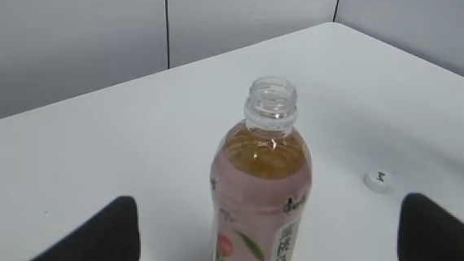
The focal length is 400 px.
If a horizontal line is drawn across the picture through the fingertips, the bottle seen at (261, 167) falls above it.
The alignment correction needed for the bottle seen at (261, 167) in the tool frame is 3 mm to the left and 39 mm down.
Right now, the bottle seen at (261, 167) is 108 mm from the gripper tips.
